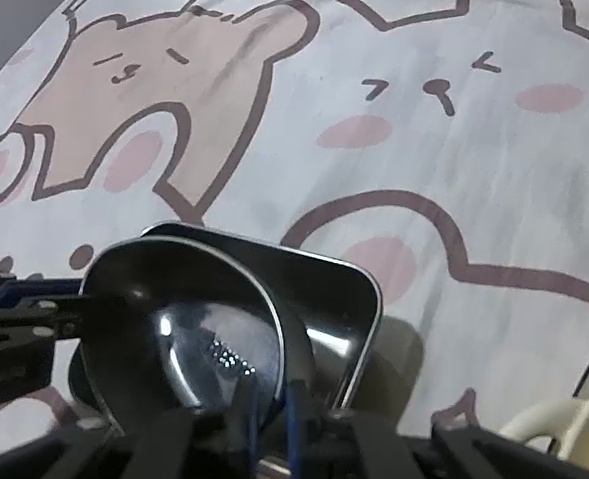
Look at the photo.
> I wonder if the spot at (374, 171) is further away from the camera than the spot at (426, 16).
no
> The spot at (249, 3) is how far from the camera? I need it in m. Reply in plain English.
I'd say 0.475 meters.
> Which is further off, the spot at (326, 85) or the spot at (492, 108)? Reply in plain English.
The spot at (326, 85) is deeper.
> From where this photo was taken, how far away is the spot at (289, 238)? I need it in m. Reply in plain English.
Looks like 0.307 meters.
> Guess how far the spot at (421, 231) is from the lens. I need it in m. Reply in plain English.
Approximately 0.287 meters.
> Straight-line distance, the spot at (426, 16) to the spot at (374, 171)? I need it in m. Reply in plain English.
I'd say 0.175 meters.
